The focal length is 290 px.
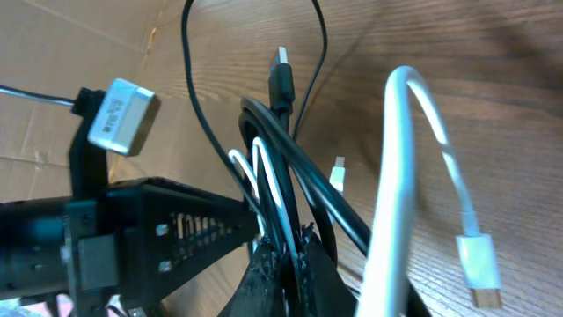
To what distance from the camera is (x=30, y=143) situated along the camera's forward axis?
2.381ft

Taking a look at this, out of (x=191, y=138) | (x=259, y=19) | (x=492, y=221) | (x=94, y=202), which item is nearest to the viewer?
(x=94, y=202)

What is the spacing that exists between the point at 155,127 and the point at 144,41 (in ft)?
1.095

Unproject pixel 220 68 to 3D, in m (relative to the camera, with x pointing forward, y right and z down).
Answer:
(0.522, -0.107, -0.163)

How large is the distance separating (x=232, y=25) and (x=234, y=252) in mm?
396

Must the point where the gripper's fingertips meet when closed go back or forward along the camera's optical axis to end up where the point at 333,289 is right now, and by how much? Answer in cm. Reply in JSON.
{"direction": "back", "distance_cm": 3.3}

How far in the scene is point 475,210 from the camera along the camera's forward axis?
0.206m

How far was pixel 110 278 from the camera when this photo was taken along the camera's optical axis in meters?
0.147

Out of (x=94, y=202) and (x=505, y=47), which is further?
(x=505, y=47)

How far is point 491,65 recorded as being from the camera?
0.713 feet

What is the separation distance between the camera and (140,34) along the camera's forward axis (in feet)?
2.762

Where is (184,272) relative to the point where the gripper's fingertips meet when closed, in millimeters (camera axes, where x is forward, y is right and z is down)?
(77, -57, 35)

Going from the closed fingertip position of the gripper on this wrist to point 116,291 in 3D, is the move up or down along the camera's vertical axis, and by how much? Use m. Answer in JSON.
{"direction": "down", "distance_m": 0.037}

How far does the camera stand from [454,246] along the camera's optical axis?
0.692 ft

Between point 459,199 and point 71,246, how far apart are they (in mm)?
249

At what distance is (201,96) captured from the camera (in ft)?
1.819

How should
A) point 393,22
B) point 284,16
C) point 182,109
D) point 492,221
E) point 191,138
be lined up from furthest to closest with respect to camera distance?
point 182,109 → point 191,138 → point 284,16 → point 393,22 → point 492,221

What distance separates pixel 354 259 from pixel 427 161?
0.109 m

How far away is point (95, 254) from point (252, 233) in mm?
93

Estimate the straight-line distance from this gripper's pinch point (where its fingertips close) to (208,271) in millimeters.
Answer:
367

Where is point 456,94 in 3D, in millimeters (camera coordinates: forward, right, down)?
(231, 145, -51)

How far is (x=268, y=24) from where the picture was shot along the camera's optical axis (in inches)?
17.40

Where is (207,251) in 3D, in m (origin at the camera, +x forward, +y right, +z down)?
(0.181, -0.046, 0.060)

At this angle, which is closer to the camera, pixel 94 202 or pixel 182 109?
pixel 94 202

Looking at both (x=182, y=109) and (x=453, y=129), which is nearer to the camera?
(x=453, y=129)

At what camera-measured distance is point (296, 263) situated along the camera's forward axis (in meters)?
0.079

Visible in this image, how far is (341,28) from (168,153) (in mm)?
437
